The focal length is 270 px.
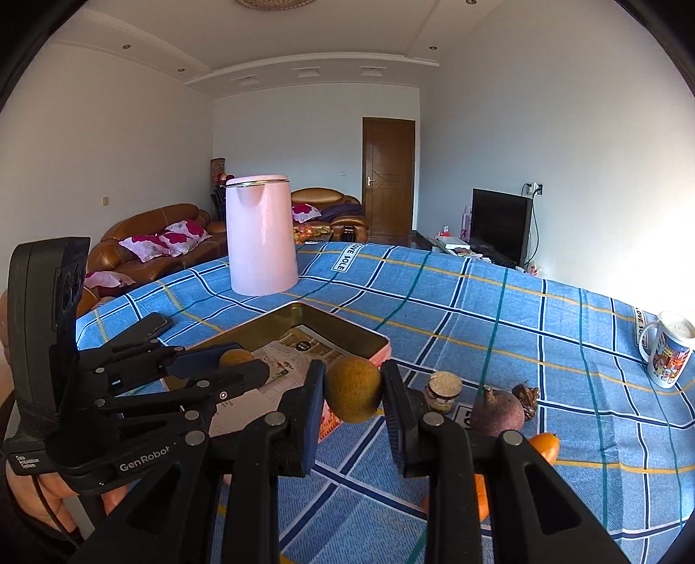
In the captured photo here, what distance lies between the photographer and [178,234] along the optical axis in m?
2.233

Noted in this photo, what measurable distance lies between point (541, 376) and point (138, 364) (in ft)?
1.293

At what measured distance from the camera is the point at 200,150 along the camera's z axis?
3.275m

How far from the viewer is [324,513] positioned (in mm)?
138

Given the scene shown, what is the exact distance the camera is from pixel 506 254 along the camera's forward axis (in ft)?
5.022

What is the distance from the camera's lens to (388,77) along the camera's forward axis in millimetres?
3067

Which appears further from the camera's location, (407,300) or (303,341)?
(407,300)

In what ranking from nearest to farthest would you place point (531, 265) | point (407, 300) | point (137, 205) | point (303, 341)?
1. point (303, 341)
2. point (407, 300)
3. point (531, 265)
4. point (137, 205)

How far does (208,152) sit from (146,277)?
3127 mm

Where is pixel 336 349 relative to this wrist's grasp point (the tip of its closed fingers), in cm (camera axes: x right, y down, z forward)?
(-1.8, 2.4, 18.8)

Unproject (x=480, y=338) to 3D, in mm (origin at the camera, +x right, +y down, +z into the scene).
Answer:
(179, 55, 336)

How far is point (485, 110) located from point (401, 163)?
2352mm

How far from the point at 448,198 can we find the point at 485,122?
117.2cm

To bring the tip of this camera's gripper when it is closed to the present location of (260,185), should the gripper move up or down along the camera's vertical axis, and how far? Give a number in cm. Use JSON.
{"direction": "up", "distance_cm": 22.4}

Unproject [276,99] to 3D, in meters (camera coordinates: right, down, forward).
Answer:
(-1.202, -3.247, 3.329)

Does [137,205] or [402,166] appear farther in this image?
[402,166]

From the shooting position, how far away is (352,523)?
13.1 cm

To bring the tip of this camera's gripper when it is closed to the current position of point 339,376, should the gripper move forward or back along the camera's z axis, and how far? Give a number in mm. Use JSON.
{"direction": "back", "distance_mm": 26}

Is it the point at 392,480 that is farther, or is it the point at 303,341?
the point at 303,341

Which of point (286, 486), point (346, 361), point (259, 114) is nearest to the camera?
point (346, 361)

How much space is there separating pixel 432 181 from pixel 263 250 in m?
3.620

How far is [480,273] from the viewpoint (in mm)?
431

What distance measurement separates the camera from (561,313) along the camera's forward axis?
338mm

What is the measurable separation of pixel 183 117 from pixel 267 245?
13.599 ft

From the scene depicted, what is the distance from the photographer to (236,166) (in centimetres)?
374.1

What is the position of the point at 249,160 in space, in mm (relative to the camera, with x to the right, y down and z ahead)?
(-1653, -2260, 3720)

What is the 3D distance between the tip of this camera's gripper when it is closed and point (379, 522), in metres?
0.115
